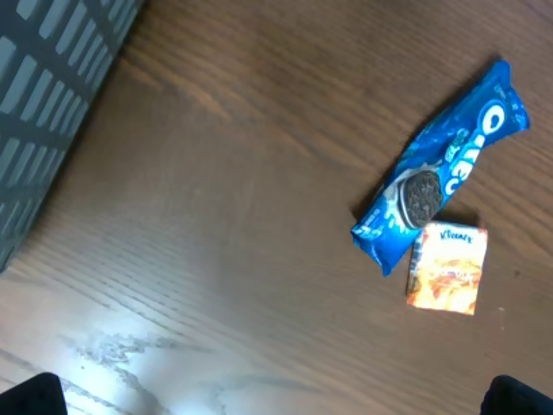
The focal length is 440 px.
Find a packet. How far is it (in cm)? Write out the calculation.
Position in the image: (486, 116)
Edge pixels: (361, 247), (513, 89)
Apparent size = √((513 − 361)² + (247 − 89)²) = 219 px
Actual size ≈ 17.7 cm
Depth = focal length × actual size ÷ apparent size = 440 × 17.7 ÷ 219 = 35.6 cm
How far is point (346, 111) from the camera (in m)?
0.37
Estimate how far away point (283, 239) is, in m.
0.37
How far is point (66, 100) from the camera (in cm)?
27.6
